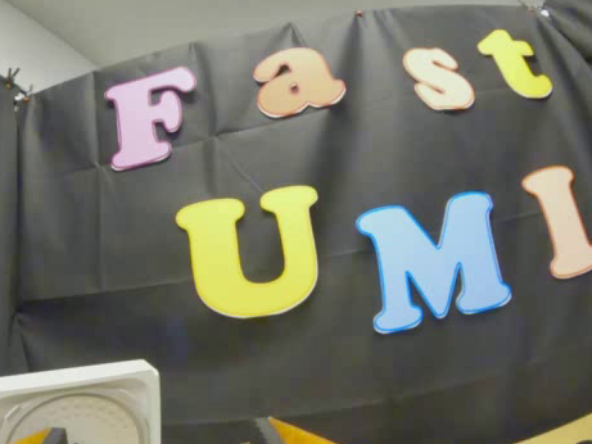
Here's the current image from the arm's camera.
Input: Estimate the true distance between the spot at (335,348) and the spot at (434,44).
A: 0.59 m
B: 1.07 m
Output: B
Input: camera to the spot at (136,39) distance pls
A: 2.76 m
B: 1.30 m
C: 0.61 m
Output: A
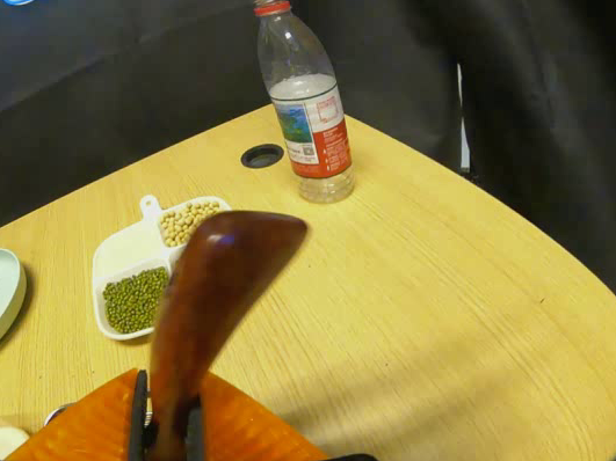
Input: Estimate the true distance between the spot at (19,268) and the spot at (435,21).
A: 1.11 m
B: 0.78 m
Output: B
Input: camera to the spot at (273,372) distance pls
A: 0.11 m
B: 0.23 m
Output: B
